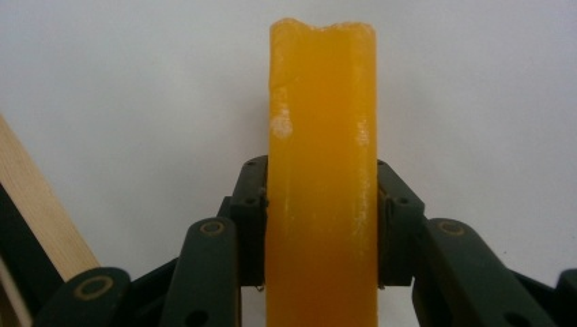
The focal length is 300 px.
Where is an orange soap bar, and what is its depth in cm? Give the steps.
Location: (321, 183)
Edges: (268, 173), (376, 173)
Size in pixels = 376 - 268 = 108 px
True size ≈ 3.0 cm
Depth = focal length * true size / size in pixels = 300 * 3.0 / 108 = 8.3 cm
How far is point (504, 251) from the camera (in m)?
0.138
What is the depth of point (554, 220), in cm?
13.9
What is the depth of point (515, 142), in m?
0.141
